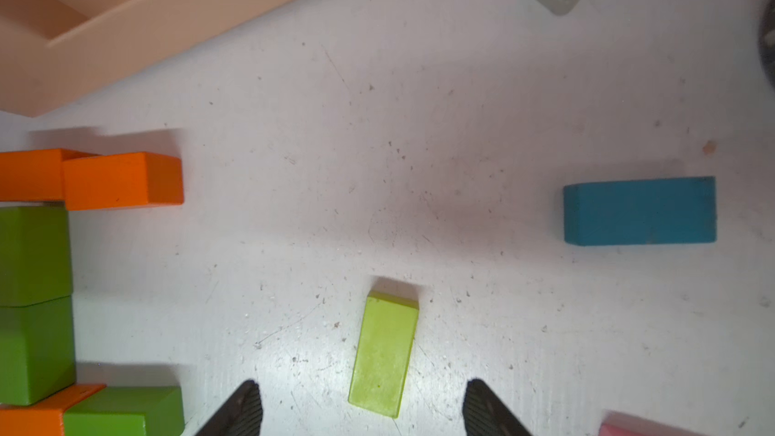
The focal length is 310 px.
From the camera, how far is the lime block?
174 millimeters.
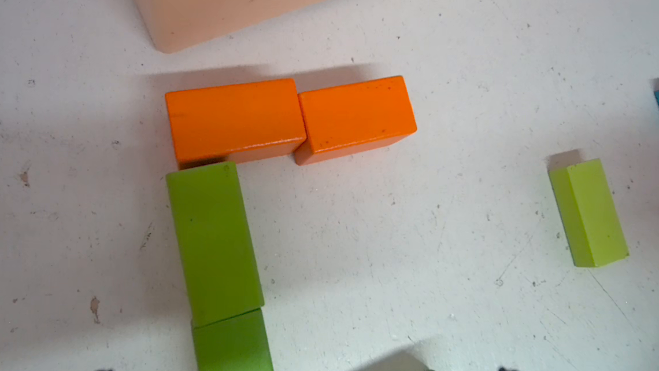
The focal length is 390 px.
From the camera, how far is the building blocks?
159 millimeters.
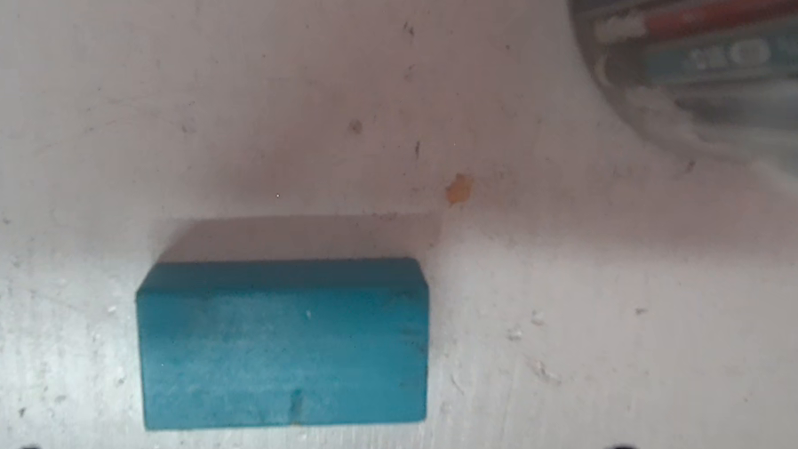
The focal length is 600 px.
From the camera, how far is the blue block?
123 millimeters.
